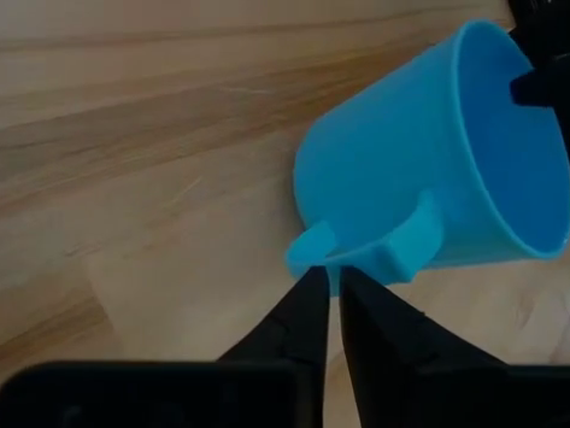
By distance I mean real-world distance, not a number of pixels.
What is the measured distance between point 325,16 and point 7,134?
182 mm

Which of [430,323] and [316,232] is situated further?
[316,232]

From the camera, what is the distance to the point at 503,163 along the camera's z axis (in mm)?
171

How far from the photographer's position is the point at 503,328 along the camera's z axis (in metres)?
0.283

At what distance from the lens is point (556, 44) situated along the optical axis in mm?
151

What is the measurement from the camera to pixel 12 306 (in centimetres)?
11.8

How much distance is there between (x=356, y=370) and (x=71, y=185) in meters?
0.110

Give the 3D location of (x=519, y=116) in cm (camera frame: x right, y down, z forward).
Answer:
(10.2, -4.2, 16.5)

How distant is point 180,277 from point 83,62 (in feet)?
0.285

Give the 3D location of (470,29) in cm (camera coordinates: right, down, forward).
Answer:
(6.4, -6.4, 13.3)

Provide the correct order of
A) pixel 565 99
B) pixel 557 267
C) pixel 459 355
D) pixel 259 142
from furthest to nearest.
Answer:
pixel 557 267, pixel 259 142, pixel 565 99, pixel 459 355

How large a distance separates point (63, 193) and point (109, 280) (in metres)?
0.033

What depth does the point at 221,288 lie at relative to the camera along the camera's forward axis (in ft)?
0.522

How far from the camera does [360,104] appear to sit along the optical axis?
152 millimetres

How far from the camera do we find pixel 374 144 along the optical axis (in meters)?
0.138

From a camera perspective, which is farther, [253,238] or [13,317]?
[253,238]

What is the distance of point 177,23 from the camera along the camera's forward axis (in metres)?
0.172

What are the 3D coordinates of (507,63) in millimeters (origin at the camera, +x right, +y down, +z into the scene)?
(90, -61, 153)

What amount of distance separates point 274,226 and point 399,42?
18.5 centimetres

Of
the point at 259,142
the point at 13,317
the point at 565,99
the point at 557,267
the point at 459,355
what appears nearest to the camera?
the point at 459,355

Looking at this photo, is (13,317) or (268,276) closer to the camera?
(13,317)

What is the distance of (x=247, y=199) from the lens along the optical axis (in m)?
0.175

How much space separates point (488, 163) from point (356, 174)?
0.240 feet
